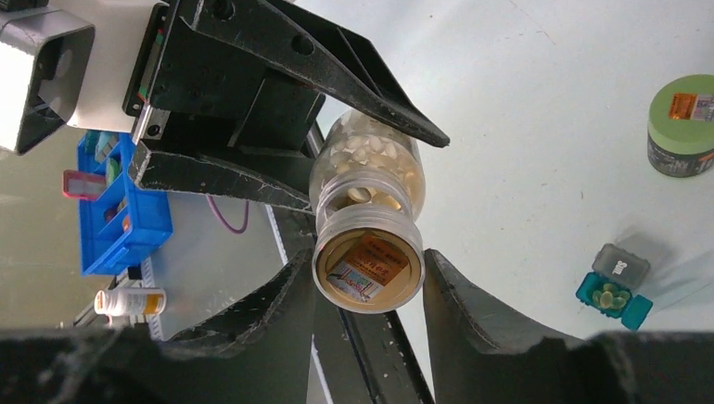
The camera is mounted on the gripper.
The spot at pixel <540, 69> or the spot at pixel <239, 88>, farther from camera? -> Measured from the camera, the farther of the spot at pixel <540, 69> and the spot at pixel <239, 88> is the spot at pixel <540, 69>.
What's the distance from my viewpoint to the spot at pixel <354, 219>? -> Relative to the camera, the spot at pixel <354, 219> sits at a depth of 13.2 centimetres.
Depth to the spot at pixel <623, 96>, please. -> Seen from the camera, the spot at pixel <623, 96> lies at a depth of 37.7 centimetres.
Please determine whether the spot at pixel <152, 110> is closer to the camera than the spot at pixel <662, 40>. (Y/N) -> Y
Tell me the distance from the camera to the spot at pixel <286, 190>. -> The spot at pixel <286, 190> appears at a camera distance of 19.9 centimetres.
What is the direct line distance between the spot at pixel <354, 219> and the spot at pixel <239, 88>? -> The straight-line distance between the spot at pixel <354, 219> and the spot at pixel <239, 88> is 9.9 centimetres.
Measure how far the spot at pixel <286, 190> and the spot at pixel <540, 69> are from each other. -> From the spot at pixel <286, 190> to the spot at pixel <540, 69> it is 35.9 centimetres.
